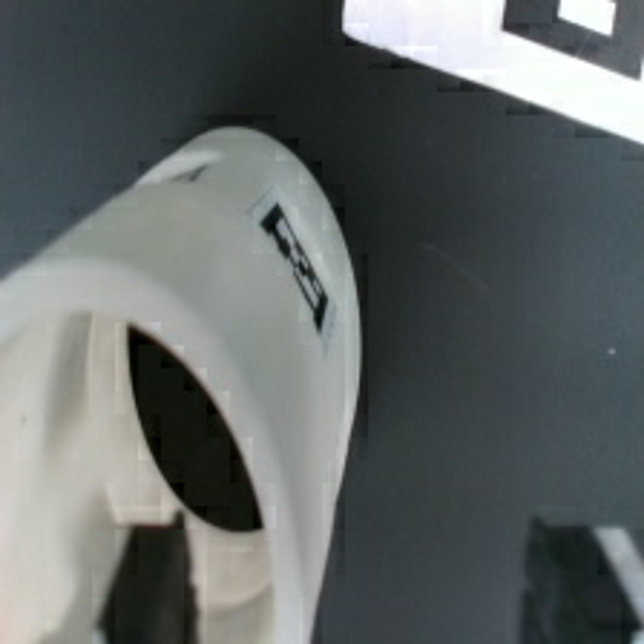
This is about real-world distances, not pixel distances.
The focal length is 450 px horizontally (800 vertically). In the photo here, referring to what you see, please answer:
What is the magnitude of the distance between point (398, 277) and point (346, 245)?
2.0cm

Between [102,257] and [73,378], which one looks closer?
[102,257]

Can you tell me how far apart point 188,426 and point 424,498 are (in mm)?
89

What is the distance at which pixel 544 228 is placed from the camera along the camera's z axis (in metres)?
0.159

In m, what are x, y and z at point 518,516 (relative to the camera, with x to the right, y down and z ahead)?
(0.072, 0.042, 0.171)

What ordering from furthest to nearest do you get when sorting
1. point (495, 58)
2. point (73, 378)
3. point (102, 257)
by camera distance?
1. point (495, 58)
2. point (73, 378)
3. point (102, 257)

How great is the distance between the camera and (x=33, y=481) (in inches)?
3.84

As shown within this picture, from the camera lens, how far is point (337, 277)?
0.449 feet

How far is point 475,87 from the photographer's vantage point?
155mm

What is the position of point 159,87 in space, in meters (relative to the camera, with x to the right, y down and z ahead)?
(-0.057, -0.044, 0.156)

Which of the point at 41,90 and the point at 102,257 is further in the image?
the point at 41,90

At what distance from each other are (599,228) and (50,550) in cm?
17.4

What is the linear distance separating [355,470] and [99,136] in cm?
11.3

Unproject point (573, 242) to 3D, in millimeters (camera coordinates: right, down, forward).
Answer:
(86, -15, 160)

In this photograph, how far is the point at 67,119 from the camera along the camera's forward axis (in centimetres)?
15.8

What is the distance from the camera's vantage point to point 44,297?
63 millimetres

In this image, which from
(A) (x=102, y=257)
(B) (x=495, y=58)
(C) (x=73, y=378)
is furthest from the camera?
(B) (x=495, y=58)

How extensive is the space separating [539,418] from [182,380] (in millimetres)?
130

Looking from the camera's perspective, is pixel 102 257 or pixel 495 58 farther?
pixel 495 58

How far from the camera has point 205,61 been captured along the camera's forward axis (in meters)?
0.155

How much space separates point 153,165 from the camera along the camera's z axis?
159 millimetres

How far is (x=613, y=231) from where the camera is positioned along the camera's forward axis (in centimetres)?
15.9

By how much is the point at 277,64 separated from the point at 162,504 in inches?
3.81
